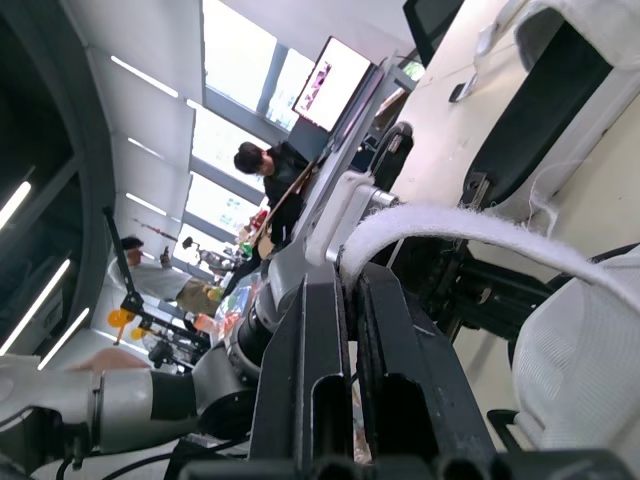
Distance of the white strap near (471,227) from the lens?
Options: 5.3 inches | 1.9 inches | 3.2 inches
3.2 inches
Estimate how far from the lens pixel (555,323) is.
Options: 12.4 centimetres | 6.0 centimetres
12.4 centimetres
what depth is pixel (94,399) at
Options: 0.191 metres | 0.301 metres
0.301 metres
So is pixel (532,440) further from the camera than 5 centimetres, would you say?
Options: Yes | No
Yes
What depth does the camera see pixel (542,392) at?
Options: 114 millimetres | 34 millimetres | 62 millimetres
114 millimetres
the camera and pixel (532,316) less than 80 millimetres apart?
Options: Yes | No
No
